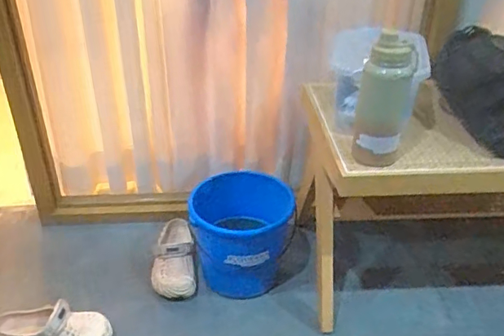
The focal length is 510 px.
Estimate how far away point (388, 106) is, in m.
0.911
